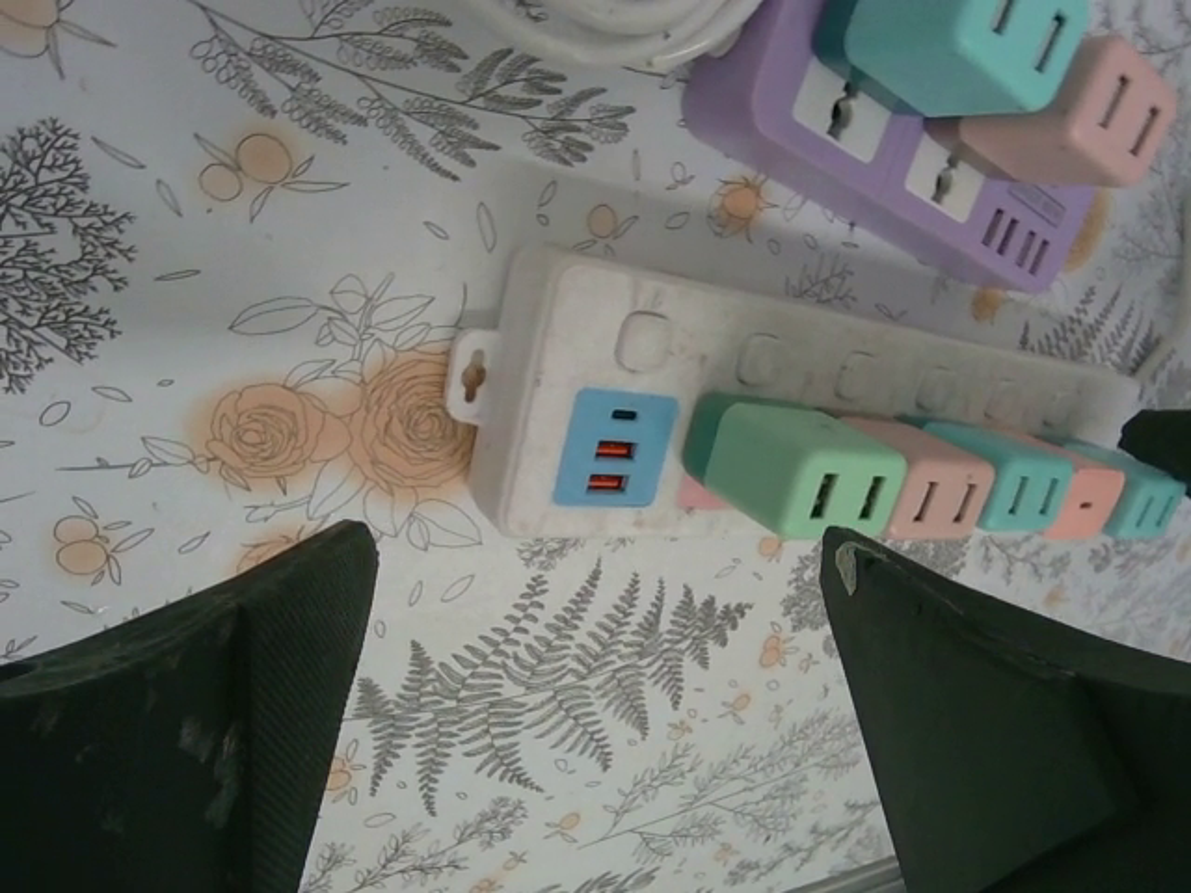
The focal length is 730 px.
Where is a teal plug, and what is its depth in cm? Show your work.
Pixel: (784, 464)
Opposite edges: (688, 437), (893, 505)
Apparent size = √((893 − 688)² + (505 − 437)²) = 216 px
True size ≈ 5.8 cm
Distance from the camera = focal length × true size / apparent size = 730 × 5.8 / 216 = 19.6 cm
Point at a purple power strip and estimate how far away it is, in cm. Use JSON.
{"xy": [1018, 231], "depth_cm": 24.9}
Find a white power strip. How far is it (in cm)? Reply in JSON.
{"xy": [585, 320], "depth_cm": 18.6}
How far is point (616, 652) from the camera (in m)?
0.276
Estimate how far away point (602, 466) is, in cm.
20.3
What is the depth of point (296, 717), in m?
0.113
